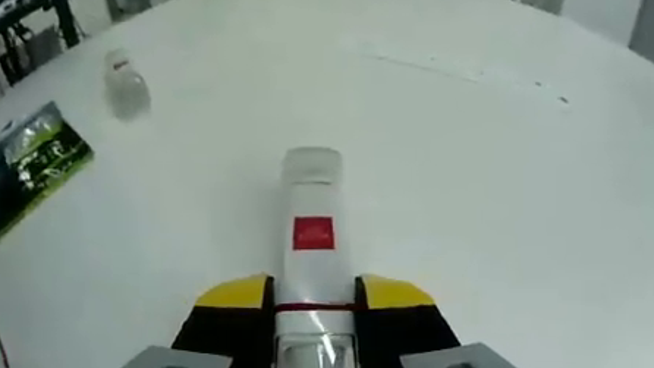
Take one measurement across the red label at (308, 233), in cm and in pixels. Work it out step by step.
True span ≈ 1.5 cm
Edge pixels: (294, 233), (333, 233)
Span in pixels = 333 - 294 = 39 px
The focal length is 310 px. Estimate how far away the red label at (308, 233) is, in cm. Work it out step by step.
Distance from the camera = focal length × true span / span in pixels = 310 × 1.5 / 39 = 11.9 cm
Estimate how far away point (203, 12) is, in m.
0.475
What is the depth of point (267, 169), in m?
0.186
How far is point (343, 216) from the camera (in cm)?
12.6
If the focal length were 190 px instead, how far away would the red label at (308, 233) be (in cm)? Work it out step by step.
Distance from the camera = focal length × true span / span in pixels = 190 × 1.5 / 39 = 7.3 cm
